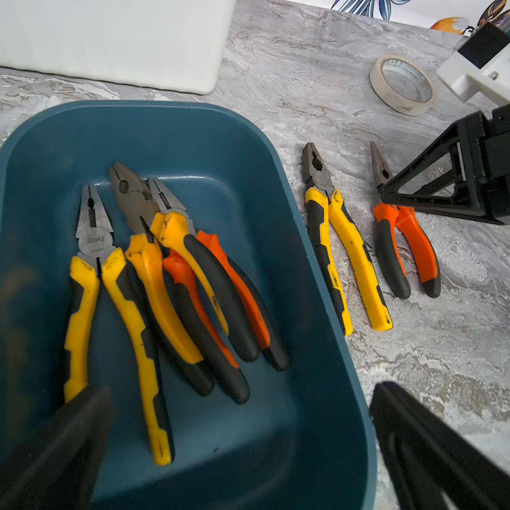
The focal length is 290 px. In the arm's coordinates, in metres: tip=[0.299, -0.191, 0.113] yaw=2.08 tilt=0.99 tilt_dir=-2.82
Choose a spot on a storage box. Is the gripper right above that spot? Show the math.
Storage box: at (194, 145)
Spot straight below the gripper: (201, 403)
Error right in the image ~ -0.022 m
Error up in the image ~ 0.169 m
Image right, in the arm's axes = (cos(yaw), sin(yaw)) = (cos(2.08), sin(2.08)) = (-0.487, 0.873)
Image up, in the arm's axes = (-sin(yaw), cos(yaw)) = (-0.873, -0.487)
Move = error right * image right + error up * image up = -0.022 * (-0.487, 0.873) + 0.169 * (-0.873, -0.487) = (-0.137, -0.102) m
Goal = tip + move = (0.299, -0.191) + (-0.137, -0.102) = (0.162, -0.293) m
Distance to move = sqrt((-0.137)**2 + (-0.102)**2) = 0.171 m
Lined up (within 0.02 m)? 0.171 >= 0.02, so no
